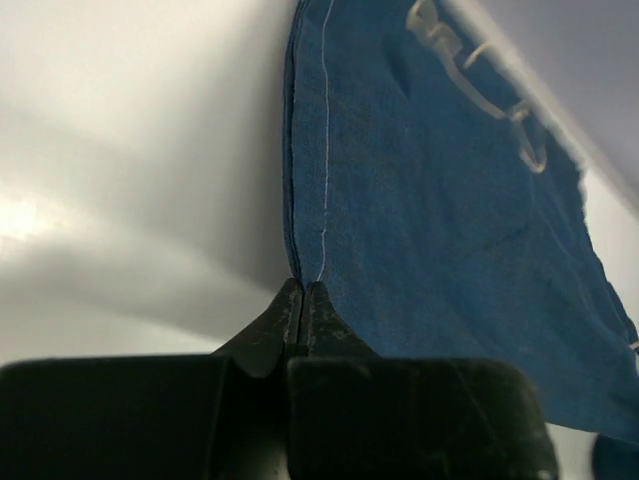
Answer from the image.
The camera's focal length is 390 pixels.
### Say which is more distant from the camera: pixel <353, 115> or pixel <568, 268>.
pixel <568, 268>

### What's the depth of pixel <251, 350> in this frame?
approx. 8.3 centimeters

### please estimate depth for pixel <95, 259>
approx. 18.9 centimeters

### What's the camera's distance to pixel <335, 133>?
approx. 23.8 centimeters

### Distance between pixel <415, 202> and pixel <251, 350> please
approx. 22.0 centimeters

